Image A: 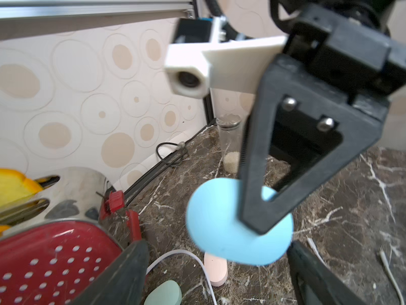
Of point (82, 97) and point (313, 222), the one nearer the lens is point (313, 222).
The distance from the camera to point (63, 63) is 15.9 inches.
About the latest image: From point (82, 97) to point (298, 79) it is 20.0 inches.
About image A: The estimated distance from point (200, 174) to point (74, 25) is 17.7 inches.
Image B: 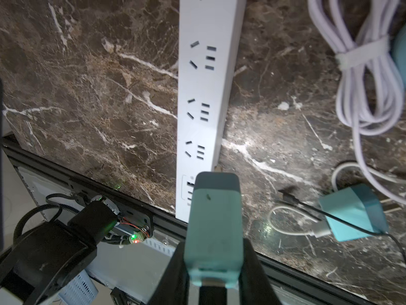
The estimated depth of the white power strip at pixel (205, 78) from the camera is 5.6 inches.
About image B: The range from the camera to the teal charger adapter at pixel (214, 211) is 3.3 inches.
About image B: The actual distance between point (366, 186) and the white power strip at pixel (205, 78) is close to 7.0 inches.
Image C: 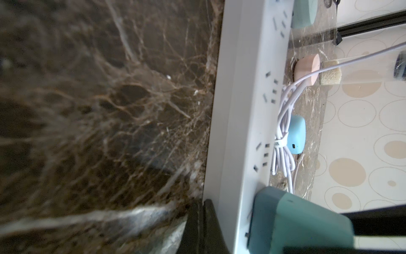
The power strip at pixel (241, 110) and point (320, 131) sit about 25.4 inches from each other.
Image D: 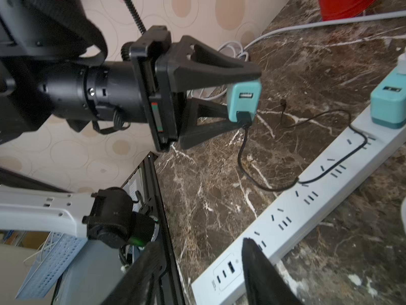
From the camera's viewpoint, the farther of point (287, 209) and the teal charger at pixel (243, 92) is point (287, 209).
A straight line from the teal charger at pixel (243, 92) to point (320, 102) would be 8.4 inches long.
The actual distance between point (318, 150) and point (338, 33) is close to 9.7 inches.
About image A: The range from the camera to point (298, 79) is 3.4 inches.
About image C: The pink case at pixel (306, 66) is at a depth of 8.4 inches.
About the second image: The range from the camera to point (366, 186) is 6.0 inches.
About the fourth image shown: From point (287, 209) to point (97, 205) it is 12.8 inches.
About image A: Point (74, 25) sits 15.8 inches from the camera.
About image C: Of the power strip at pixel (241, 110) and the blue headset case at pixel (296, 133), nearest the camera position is the power strip.
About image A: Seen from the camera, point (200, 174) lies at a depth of 21.2 inches.
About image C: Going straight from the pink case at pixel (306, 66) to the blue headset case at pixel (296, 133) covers 4.0 inches.
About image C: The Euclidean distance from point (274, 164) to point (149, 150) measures 6.6 inches.
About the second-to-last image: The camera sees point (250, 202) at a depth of 3.6 inches.
